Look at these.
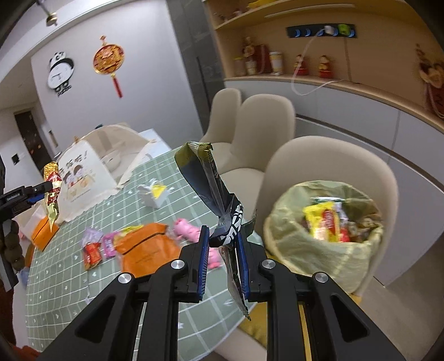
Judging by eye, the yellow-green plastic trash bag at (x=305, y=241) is 235 millimetres from the camera.
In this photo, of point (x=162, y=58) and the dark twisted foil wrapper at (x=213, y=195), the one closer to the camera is the dark twisted foil wrapper at (x=213, y=195).
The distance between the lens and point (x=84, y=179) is 555 millimetres.
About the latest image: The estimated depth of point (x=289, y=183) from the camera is 417 millimetres.
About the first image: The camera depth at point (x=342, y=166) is 337 millimetres.
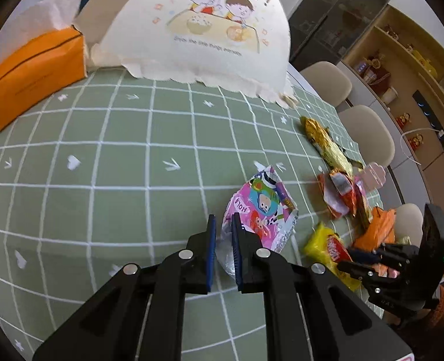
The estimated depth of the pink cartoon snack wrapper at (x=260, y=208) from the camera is 152 millimetres.
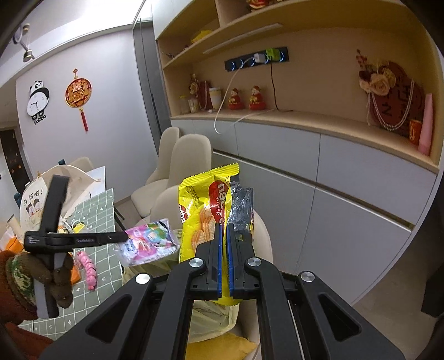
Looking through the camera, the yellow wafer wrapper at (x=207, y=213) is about 142 millimetres away.
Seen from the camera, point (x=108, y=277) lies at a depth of 312 millimetres.
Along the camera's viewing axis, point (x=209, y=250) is 92 millimetres out.
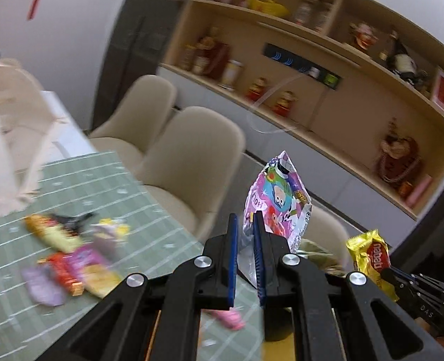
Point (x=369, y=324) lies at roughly 41 millimetres from the camera.
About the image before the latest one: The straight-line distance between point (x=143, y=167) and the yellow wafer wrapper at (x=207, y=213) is 2327 millimetres.
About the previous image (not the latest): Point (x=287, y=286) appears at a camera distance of 67 millimetres.
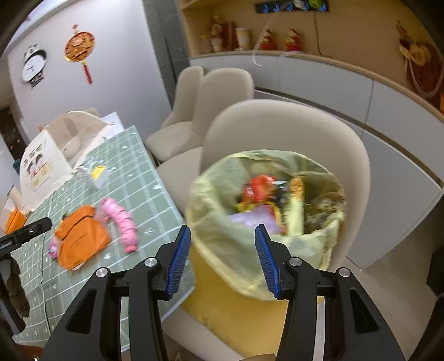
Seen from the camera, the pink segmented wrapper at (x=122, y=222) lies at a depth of 262 millimetres.
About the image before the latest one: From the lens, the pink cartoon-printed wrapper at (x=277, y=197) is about 157 millimetres away.
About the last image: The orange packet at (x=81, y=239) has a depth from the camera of 231 millimetres.
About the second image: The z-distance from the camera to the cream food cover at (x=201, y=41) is 212 millimetres.
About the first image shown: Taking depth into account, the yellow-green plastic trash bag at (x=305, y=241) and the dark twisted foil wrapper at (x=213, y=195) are 198 millimetres apart.
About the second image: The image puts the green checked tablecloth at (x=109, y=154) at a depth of 140 millimetres.
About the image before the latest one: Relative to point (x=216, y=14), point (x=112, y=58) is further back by 283 millimetres.
